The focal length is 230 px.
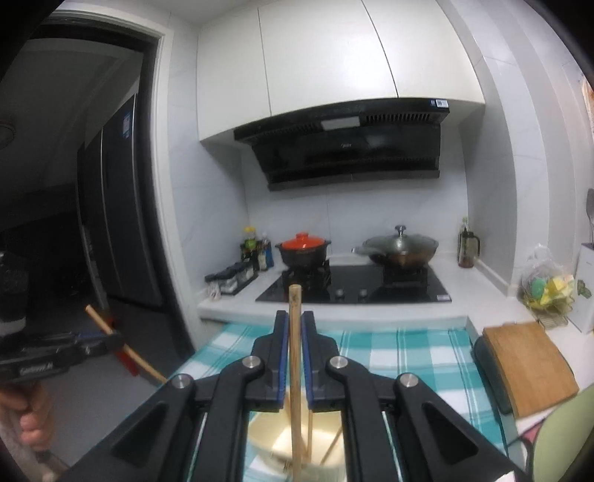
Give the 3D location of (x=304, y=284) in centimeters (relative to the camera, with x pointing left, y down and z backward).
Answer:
(-4.6, 12.0, -95.8)

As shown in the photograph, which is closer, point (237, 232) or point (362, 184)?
point (362, 184)

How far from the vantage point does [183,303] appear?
0.838m

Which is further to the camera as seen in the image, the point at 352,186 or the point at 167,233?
the point at 352,186

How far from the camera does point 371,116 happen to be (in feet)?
2.361

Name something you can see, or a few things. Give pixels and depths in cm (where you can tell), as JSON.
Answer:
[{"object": "bare wooden board", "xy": [526, 363]}, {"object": "smooth cream plastic bin", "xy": [267, 434], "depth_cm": 31.0}]

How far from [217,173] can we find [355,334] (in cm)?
96.6

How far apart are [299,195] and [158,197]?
2.421 ft

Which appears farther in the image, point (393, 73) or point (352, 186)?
point (352, 186)

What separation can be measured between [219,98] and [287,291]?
0.928 m

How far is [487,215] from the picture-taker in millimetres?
710

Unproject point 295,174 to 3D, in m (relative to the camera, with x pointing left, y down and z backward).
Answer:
(-0.012, -0.412, -1.089)

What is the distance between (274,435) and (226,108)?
1.131 m

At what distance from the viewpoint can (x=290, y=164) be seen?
1029 mm

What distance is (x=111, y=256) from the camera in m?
1.018

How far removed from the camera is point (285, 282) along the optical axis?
3.231 ft

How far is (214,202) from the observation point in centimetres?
104.7

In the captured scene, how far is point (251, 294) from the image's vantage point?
0.975 meters
